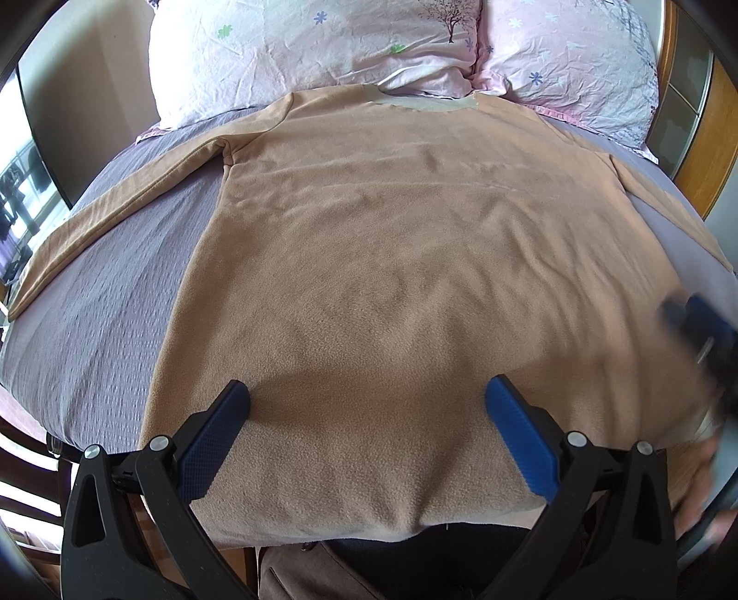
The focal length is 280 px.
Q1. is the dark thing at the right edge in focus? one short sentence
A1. No, it's blurry, probably from motion.

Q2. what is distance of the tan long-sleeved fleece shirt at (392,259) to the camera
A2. 6 inches.

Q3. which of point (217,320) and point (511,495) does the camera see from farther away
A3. Point (217,320).

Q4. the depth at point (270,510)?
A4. 3 inches.

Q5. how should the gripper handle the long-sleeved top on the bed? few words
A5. pinch the hem edge, lift gently

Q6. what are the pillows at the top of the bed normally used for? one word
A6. sleeping

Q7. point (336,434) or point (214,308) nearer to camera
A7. Point (336,434).

